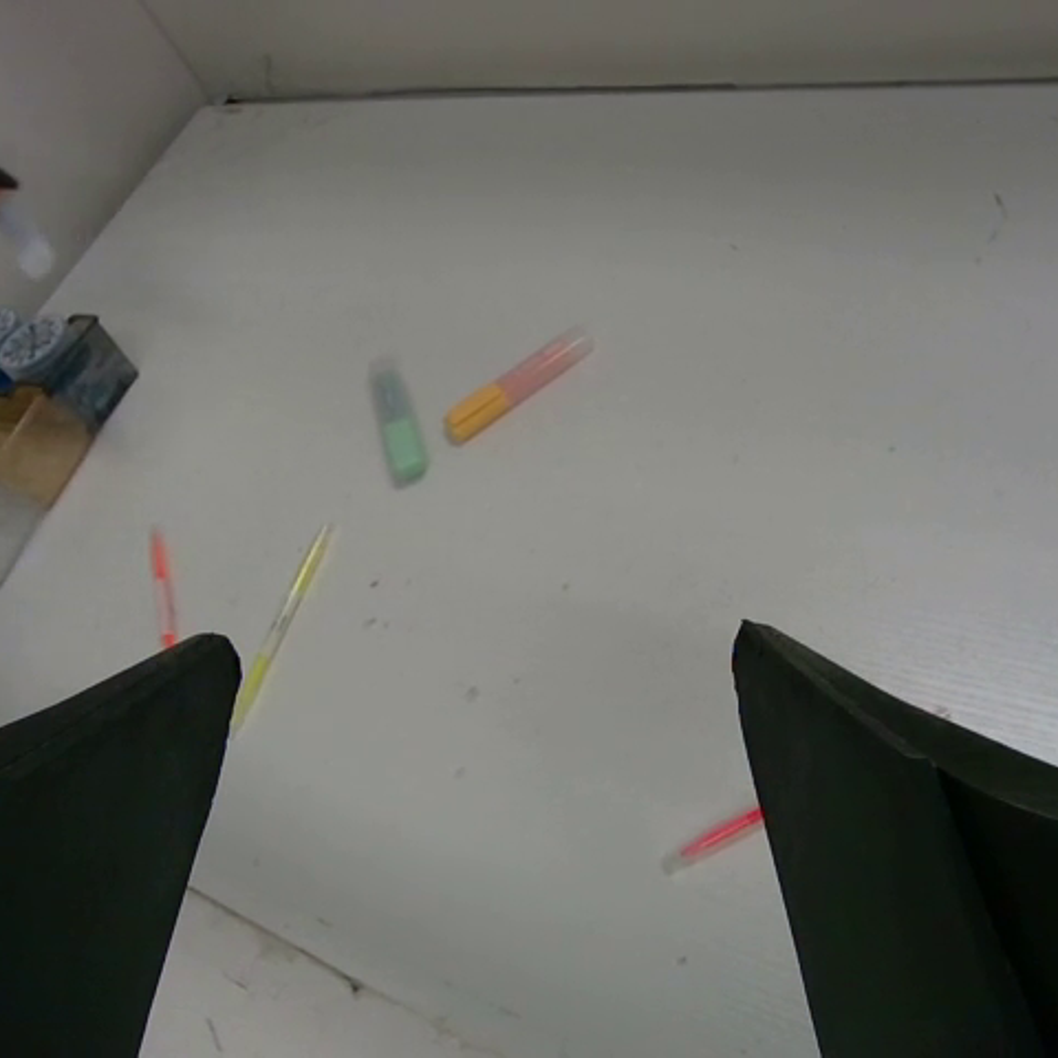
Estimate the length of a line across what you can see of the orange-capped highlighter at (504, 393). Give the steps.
True size ≈ 11.9 cm
Endpoints: (448, 431), (589, 337)
Size in the image = sqrt((589 - 448)^2 + (431 - 337)^2) = 169 px
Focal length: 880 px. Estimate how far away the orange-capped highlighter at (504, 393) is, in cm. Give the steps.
Depth = focal length * true size / size in the image = 880 * 11.9 / 169 = 62.0 cm
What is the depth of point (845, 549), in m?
0.472
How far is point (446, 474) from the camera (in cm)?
58.7
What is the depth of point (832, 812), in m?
0.099
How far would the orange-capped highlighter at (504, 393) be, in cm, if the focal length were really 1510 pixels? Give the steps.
Depth = focal length * true size / size in the image = 1510 * 11.9 / 169 = 106.3 cm
